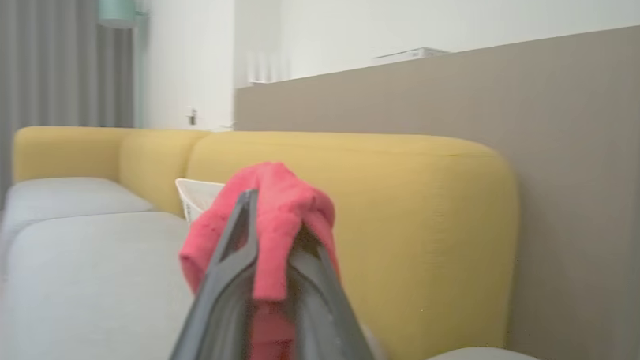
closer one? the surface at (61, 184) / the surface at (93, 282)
surface at (93, 282)

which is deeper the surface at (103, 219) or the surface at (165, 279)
surface at (103, 219)

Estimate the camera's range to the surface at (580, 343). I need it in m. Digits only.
0.804

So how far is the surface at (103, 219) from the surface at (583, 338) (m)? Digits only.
1.279

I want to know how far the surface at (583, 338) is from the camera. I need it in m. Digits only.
0.800

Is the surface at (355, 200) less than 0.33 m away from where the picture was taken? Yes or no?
No

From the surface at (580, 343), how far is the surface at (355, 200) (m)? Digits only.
0.509

